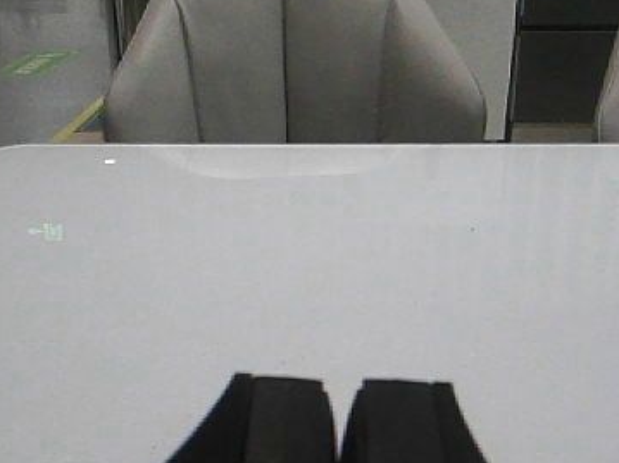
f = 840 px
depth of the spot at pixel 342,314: 55.2 centimeters
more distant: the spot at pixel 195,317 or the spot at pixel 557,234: the spot at pixel 557,234
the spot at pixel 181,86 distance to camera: 115.2 centimeters
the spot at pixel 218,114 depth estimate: 118.7 centimeters
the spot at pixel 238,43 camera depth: 119.1 centimeters
